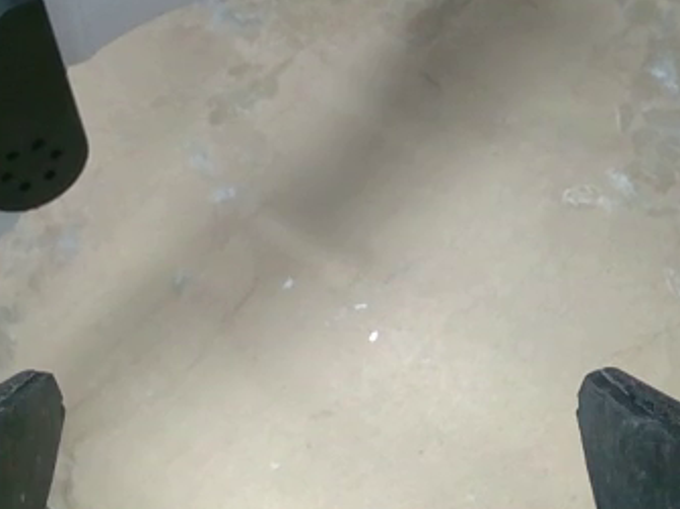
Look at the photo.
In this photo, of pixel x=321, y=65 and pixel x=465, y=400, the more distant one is pixel x=321, y=65.
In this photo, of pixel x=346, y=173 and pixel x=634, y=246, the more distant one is pixel x=346, y=173.
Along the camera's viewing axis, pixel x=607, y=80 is 0.541 m out.
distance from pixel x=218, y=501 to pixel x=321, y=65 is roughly 0.305 m
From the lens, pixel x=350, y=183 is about 0.586 m away.
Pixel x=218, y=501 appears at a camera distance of 0.554 m.
